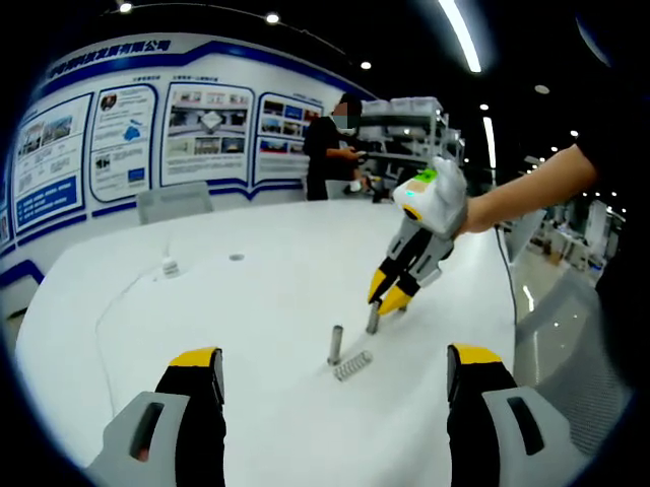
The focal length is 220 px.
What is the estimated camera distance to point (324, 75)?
7.365 feet

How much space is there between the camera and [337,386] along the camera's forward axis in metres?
0.208

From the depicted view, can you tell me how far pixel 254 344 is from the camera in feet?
0.831

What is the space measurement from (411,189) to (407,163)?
2.491m

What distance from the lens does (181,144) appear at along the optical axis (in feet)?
4.783

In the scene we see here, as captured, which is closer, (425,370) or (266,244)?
(425,370)

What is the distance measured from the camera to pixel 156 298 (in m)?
0.291

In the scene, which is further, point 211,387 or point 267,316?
point 267,316

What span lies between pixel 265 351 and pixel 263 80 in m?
2.578

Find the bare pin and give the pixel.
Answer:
[334, 345]

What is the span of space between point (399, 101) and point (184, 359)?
9.590ft

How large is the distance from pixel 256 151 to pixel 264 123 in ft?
1.130

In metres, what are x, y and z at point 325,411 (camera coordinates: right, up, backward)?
(-0.005, -0.167, -0.175)

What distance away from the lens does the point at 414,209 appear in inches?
8.42

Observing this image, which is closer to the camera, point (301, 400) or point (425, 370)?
point (301, 400)

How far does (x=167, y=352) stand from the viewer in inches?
7.82

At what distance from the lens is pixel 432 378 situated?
0.696 ft

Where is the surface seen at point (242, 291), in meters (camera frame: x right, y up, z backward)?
(-0.162, -0.078, -0.365)

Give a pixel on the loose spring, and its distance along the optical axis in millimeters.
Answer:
(352, 365), 235 millimeters

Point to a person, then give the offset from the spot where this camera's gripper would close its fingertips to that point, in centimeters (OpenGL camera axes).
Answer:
(327, 152), offset (-2.8, 79.0, -140.7)
